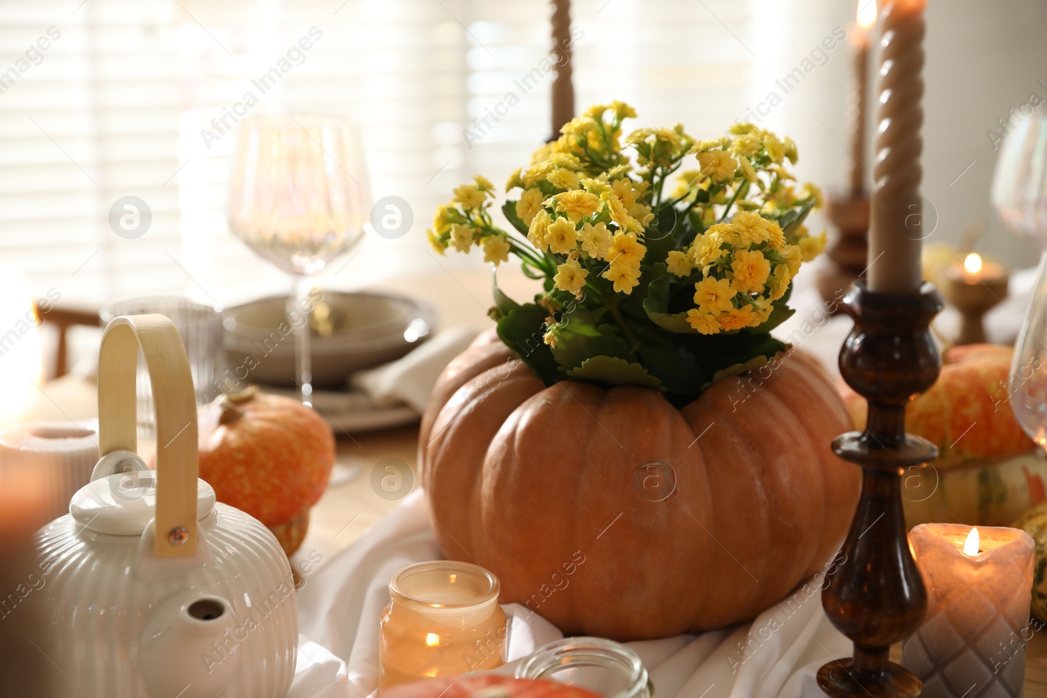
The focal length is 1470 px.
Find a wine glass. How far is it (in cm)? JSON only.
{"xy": [298, 202], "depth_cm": 100.3}
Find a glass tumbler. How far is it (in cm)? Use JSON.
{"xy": [193, 340], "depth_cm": 102.7}
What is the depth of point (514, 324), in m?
0.88
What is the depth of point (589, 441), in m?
0.82
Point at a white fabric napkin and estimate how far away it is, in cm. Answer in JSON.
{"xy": [413, 371], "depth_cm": 109.2}
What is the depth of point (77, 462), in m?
0.85
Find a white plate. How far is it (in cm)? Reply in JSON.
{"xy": [353, 410], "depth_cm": 109.9}
